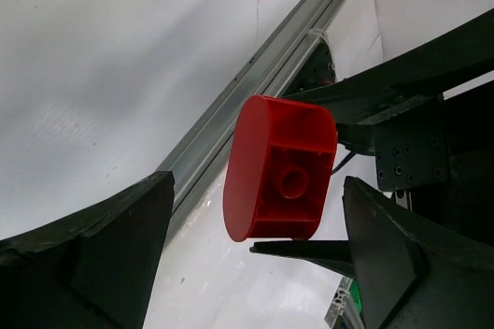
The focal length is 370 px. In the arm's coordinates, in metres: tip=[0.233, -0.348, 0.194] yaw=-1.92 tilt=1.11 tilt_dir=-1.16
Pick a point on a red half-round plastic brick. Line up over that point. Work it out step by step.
Red half-round plastic brick: pixel (284, 147)
Spot straight below the gripper: (255, 181)
Offset right in the picture ≈ 0.003 m
Offset up in the picture ≈ 0.015 m
Picture right, in the arm's axes = (cos(yaw), sin(yaw)) = (cos(-1.92), sin(-1.92)) = (-0.342, -0.940)
Picture up, in the arm's axes = (-sin(yaw), cos(yaw)) = (0.940, -0.342)
Move = offset right × picture right + offset up × picture up = 0.003 × (-0.342, -0.940) + 0.015 × (0.940, -0.342) = (0.013, -0.008) m
Target = tip + move = (0.233, -0.348) + (0.013, -0.008) = (0.246, -0.356) m
Length of the move = √(0.013² + (-0.008)²) = 0.015 m
Lined up before moving (within 0.02 m)? 0.015 < 0.02, so yes
